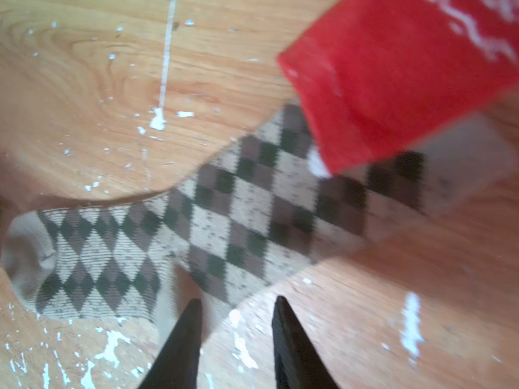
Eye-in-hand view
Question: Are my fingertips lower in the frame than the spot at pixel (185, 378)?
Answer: No

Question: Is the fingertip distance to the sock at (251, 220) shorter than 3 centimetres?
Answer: No

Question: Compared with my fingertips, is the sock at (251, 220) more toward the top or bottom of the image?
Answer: Top

